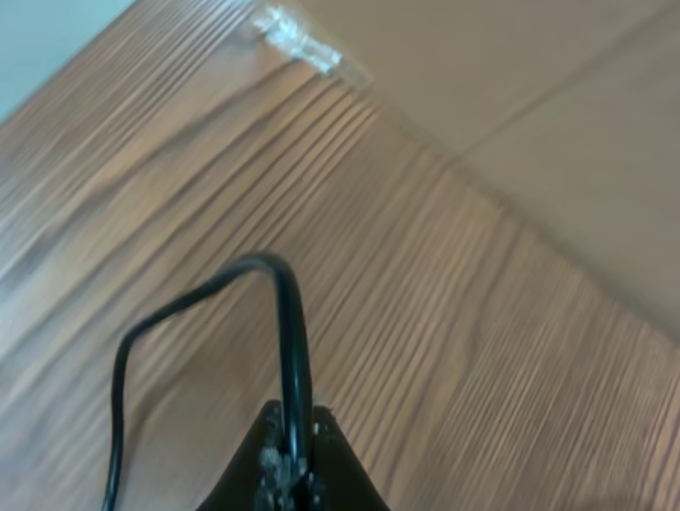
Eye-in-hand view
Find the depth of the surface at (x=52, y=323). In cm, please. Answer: approximately 21.4 cm
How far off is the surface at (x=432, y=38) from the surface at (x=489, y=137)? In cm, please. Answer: approximately 6.3 cm
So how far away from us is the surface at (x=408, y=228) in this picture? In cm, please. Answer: approximately 28.4 cm
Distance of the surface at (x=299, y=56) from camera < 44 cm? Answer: yes
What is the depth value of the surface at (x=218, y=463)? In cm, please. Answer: approximately 22.2 cm
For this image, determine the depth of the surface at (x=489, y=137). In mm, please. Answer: approximately 270 mm
